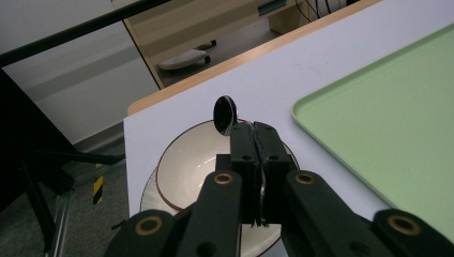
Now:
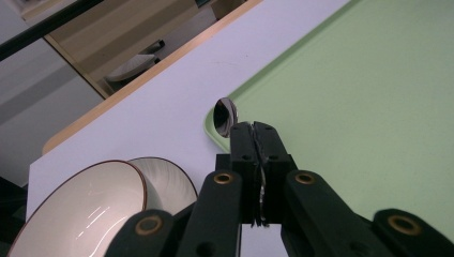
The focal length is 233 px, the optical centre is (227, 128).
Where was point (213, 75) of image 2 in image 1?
[295, 75]
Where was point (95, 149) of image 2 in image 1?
[184, 116]
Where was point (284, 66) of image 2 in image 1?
[365, 79]
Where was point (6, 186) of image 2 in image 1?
[63, 141]
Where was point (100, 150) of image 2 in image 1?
[188, 117]
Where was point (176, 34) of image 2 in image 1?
[228, 37]
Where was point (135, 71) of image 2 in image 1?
[186, 63]
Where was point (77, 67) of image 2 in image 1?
[141, 50]
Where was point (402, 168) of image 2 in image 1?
out of view
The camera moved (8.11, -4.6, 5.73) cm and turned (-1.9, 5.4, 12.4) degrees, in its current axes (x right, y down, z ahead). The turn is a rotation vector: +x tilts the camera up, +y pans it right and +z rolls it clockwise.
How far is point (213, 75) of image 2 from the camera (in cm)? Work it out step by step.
Same point in image 1: (295, 75)
Lens distortion: small
With the camera's turn undone = (295, 75) rotated by (1.9, -5.4, -12.4) degrees = (259, 57)
Shift in x = 259 - 213 = 46 px
Pixels from centre = 259 - 227 = 32 px
Depth = (focal length * move right - pixels from centre * move ahead) / shift = (233 * 8.11 - 32 * 5.73) / 46 = (1889.63 - 183.36) / 46 = 1706.27 / 46 = 37.1 cm
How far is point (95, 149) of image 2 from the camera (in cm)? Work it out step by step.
Same point in image 1: (184, 116)
Lens distortion: small
With the camera's turn undone = (184, 116) rotated by (1.9, -5.4, -12.4) degrees = (158, 120)
Shift in x = 158 - 95 = 63 px
Pixels from centre = 158 - 227 = -69 px
Depth = (focal length * move right - pixels from centre * move ahead) / shift = (233 * 8.11 - (-69) * 5.73) / 63 = (1889.63 - (-395.37)) / 63 = 2285 / 63 = 36.3 cm
